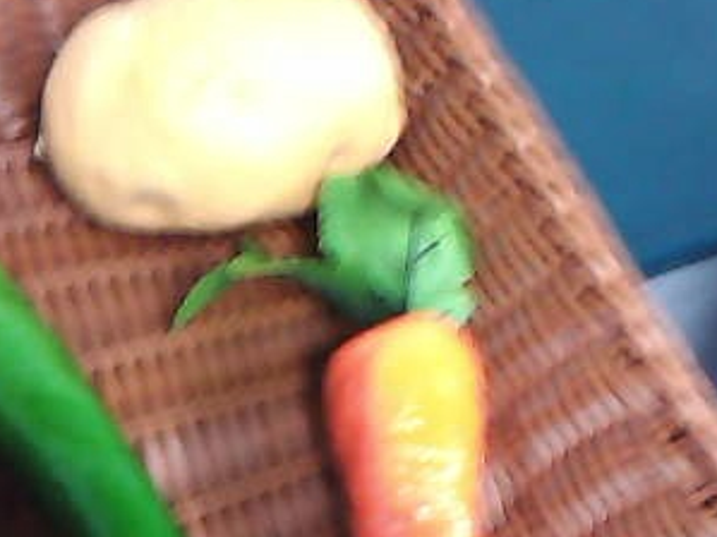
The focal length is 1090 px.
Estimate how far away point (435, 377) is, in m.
0.26
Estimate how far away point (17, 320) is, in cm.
24.5
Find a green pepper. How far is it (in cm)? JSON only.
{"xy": [20, 396], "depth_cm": 23.7}
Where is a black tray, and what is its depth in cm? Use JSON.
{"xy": [691, 49], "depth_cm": 43.7}
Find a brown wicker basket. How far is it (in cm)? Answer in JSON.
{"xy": [617, 459], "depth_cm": 28.2}
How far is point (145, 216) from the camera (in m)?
0.28
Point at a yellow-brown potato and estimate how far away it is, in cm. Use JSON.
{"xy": [224, 97], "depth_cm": 26.2}
